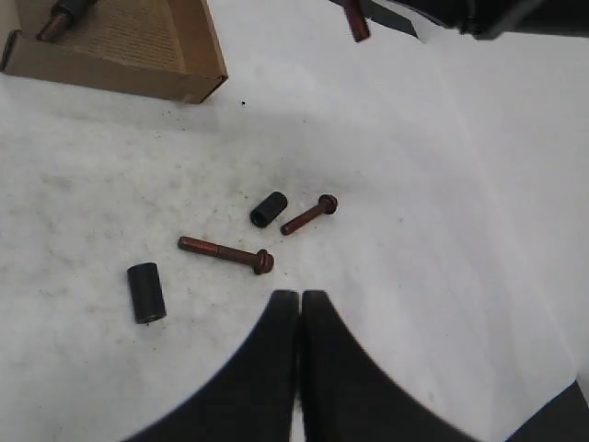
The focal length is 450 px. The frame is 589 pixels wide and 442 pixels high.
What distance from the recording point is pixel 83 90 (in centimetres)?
32.6

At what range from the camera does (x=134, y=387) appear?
264 mm

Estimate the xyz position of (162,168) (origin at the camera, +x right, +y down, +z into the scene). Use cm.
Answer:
(-10.0, -2.4, 34.1)

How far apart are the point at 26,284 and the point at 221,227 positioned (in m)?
0.139

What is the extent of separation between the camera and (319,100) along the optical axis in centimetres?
52.9

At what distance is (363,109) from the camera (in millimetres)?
590

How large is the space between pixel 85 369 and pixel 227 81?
281 millimetres

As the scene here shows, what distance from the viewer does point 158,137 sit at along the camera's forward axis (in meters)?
0.352

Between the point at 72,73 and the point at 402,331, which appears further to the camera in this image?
the point at 402,331

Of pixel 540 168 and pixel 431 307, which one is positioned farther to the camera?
pixel 540 168

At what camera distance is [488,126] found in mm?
748

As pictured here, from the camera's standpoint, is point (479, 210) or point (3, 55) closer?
point (3, 55)

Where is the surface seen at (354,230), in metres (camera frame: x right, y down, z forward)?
(0.061, 0.030, 0.465)

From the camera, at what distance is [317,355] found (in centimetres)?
8.4

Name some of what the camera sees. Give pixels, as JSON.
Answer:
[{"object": "copper shank", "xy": [355, 19]}]

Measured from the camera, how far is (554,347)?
0.648 m

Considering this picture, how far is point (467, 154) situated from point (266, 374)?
29.29 inches

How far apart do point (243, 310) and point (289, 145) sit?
0.609ft
